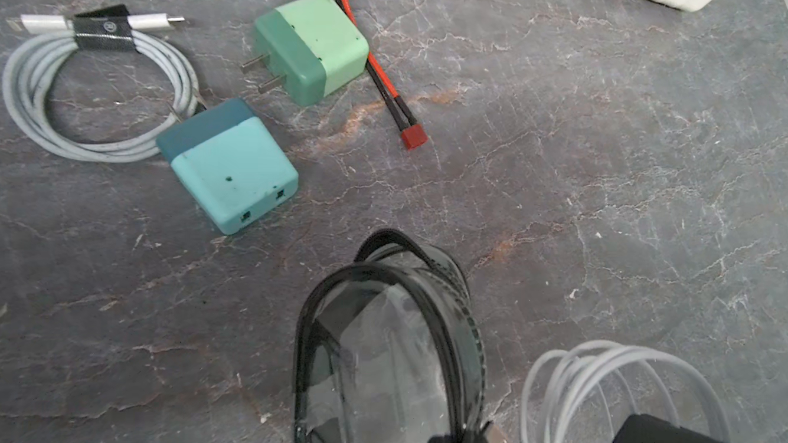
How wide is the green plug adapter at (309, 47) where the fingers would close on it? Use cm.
4.9cm
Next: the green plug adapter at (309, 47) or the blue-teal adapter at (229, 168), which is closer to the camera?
The blue-teal adapter
